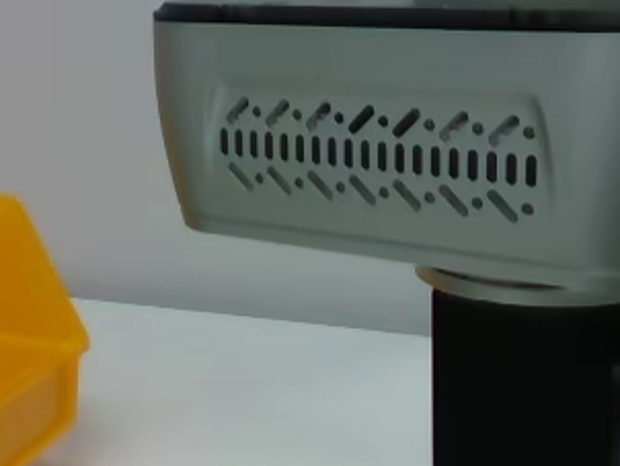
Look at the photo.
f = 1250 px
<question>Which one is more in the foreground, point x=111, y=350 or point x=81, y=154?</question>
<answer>Point x=111, y=350.</answer>
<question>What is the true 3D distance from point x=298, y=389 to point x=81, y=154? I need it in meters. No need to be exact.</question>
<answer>0.26 m.</answer>
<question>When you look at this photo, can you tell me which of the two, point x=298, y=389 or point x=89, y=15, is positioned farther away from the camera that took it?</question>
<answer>Point x=89, y=15.</answer>
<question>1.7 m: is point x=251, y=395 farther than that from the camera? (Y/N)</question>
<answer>N.</answer>
